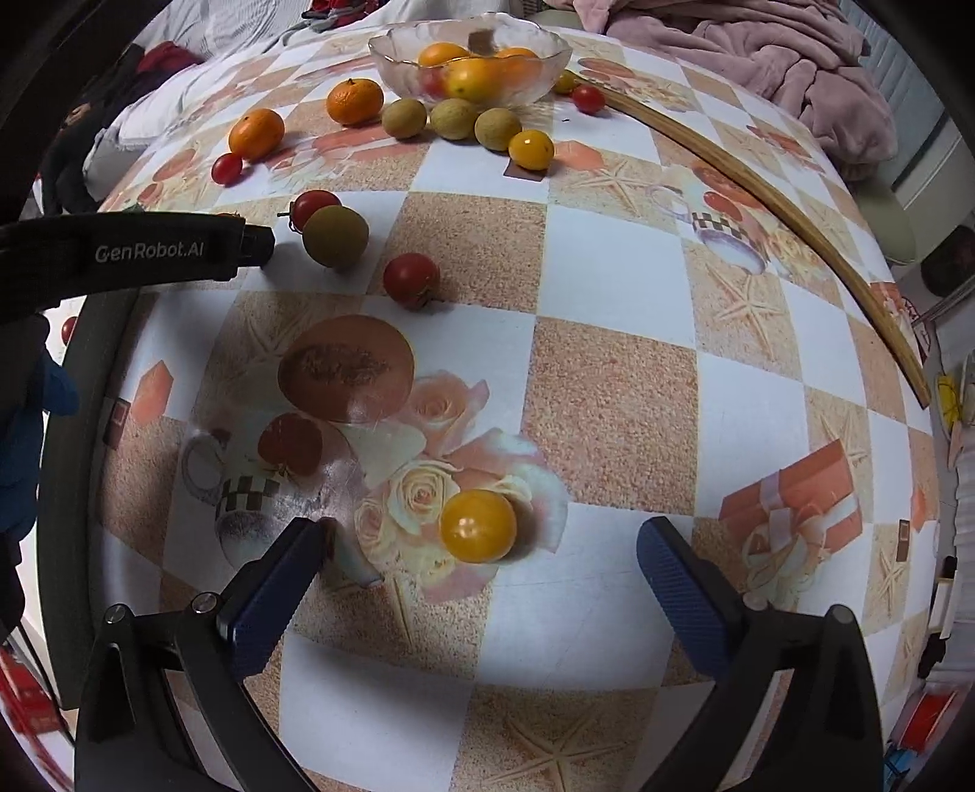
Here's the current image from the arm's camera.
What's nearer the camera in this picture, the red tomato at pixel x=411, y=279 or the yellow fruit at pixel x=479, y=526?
yellow fruit
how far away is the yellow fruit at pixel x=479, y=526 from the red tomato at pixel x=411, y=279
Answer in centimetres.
8.1
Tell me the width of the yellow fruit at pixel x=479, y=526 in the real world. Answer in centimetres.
2.0
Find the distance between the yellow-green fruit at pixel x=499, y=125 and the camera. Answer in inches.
5.7
